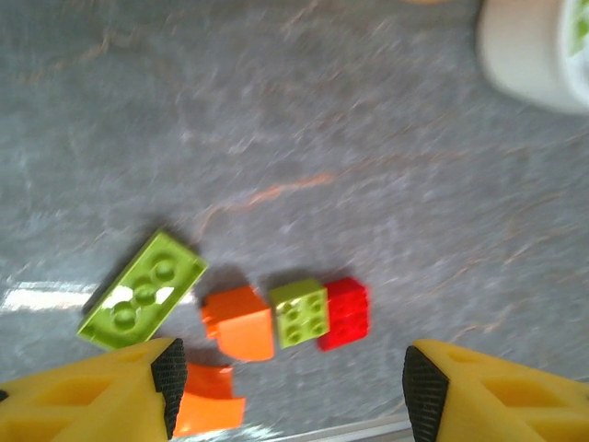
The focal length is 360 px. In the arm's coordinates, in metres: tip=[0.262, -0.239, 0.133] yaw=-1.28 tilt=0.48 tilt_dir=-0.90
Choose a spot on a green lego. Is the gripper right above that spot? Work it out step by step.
Green lego: pixel (162, 272)
Spot straight below the gripper: (199, 231)
Offset right in the image ~ -0.023 m
Offset up in the image ~ -0.017 m
Image right, in the arm's axes = (cos(yaw), sin(yaw)) = (cos(-1.28), sin(-1.28)) = (0.287, -0.958)
Image up, in the arm's axes = (-sin(yaw), cos(yaw)) = (0.958, 0.287)
Move = offset right * image right + offset up * image up = -0.023 * (0.287, -0.958) + (-0.017) * (0.958, 0.287) = (-0.023, 0.017) m
New position = tip + move = (0.262, -0.239) + (-0.023, 0.017) = (0.239, -0.222) m
Distance to move = sqrt((-0.023)**2 + 0.017**2) = 0.029 m
Lined up (within 0.02 m)? 0.029 >= 0.02, so no
